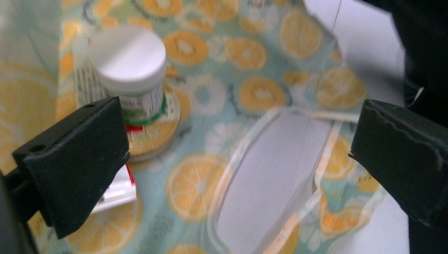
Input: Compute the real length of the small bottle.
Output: about 6.2 cm
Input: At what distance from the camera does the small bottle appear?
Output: about 12.9 cm
